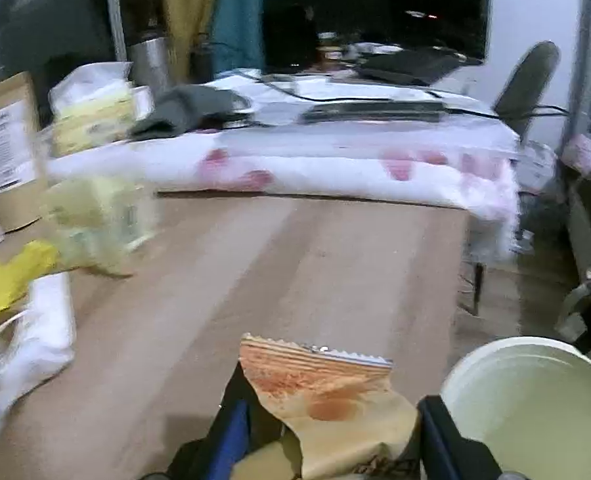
From where this photo was taken, how far away is pixel column 330, row 313? In mm, please. Just the number.
Answer:
254
Pixel column 425, row 109 from pixel column 330, row 313, distance? In mm, please. Just the number.
Answer:
287
Guess how far pixel column 496, row 272 is from the lens. In mm, please. Just the number.
Answer:
1369
Pixel column 496, row 272 and pixel column 494, row 6: distance? In mm, please. Just the number.
Answer:
1101
Check if pixel column 517, row 291 is closer to camera than pixel column 425, row 109.
Answer:
No.
Does pixel column 462, row 332 lie beyond 2000 millimeters of the camera?
Answer:
No.
Which of the two, pixel column 260, row 289 or pixel column 494, row 6, is further from the camera?
Answer:
pixel column 494, row 6
